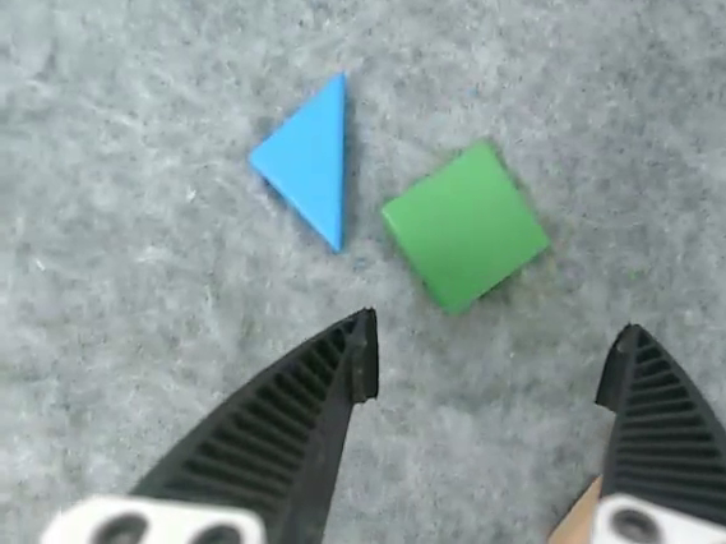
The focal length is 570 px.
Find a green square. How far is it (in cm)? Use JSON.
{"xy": [466, 225], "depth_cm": 15.7}
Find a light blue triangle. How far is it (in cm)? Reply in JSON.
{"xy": [313, 167], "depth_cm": 15.2}
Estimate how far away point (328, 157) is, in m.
0.15
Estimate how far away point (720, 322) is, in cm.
17.8
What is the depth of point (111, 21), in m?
0.15
